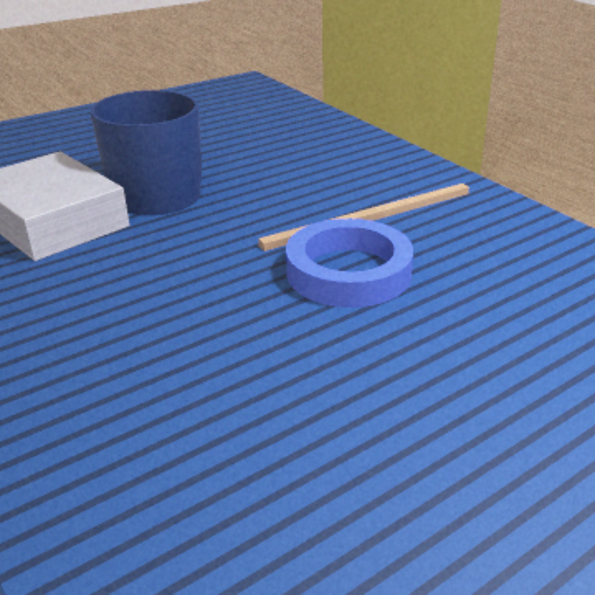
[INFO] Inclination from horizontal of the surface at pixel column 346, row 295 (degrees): 90°
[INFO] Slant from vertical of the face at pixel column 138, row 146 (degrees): 1°
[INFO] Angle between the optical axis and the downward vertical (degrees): 56°
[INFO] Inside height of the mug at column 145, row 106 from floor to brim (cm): 8.6 centimeters
